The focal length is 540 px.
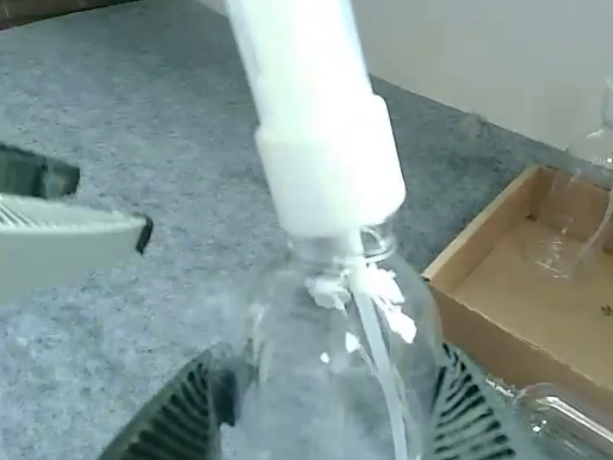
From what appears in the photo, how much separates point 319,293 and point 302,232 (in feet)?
0.042

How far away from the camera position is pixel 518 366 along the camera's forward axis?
0.794 feet

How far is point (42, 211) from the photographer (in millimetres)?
156

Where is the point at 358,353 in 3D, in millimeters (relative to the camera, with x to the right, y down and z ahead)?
(10, 24, 102)

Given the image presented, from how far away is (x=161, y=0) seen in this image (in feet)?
2.293

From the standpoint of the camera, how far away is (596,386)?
0.219 meters

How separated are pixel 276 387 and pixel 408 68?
467mm

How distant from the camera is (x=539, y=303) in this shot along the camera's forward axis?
1.005 feet

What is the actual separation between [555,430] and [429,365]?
0.162 metres

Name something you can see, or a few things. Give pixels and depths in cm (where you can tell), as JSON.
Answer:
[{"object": "clear bottle", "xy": [339, 405]}, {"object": "box floor", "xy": [548, 286], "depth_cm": 31.7}]

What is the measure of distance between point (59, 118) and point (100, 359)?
0.261 metres

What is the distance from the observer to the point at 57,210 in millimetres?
162

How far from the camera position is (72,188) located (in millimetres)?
209

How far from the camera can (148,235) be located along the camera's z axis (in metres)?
0.191

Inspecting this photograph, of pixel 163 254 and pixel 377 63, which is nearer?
pixel 163 254

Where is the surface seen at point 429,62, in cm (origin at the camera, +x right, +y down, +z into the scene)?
(11.6, -15.7, 50.4)

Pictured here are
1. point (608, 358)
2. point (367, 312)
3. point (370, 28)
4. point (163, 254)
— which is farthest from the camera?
point (370, 28)

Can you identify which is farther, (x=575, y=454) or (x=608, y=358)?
(x=608, y=358)
